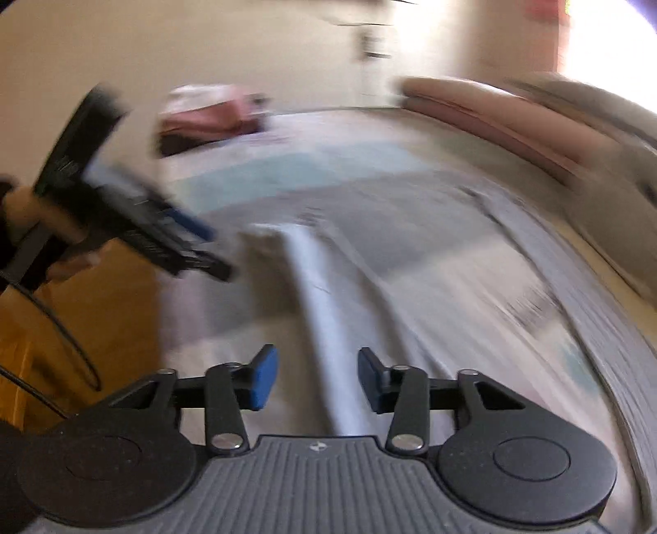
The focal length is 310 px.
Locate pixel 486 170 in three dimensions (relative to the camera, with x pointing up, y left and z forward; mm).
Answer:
(247, -366, 568)

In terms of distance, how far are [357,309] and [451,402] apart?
0.198m

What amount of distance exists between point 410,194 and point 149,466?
19.04 inches

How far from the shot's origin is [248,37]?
3.696 feet

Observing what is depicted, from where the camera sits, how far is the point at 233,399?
0.253ft

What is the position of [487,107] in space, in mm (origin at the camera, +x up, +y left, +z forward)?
(539, -515, 725)

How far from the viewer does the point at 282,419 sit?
0.207 meters

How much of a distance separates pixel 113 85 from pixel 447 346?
5.416ft

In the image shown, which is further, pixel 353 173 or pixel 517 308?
pixel 353 173

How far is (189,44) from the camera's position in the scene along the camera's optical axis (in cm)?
103.0

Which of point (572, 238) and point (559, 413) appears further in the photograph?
point (572, 238)

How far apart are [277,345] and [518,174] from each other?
66.8 cm

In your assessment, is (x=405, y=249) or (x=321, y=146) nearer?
(x=405, y=249)

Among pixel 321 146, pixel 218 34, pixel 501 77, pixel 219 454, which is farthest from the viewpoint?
pixel 501 77

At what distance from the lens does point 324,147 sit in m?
0.631

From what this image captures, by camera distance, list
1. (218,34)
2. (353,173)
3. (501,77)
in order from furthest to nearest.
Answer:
(501,77) → (218,34) → (353,173)

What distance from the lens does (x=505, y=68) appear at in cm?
165.4

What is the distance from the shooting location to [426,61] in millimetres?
1548

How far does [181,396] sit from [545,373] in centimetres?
29.5

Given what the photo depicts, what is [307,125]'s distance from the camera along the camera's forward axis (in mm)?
793

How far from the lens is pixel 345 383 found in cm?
22.8

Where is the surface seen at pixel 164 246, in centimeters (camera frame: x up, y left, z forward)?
(2.8, 11.6, 20.8)

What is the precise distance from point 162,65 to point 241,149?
1.002 m
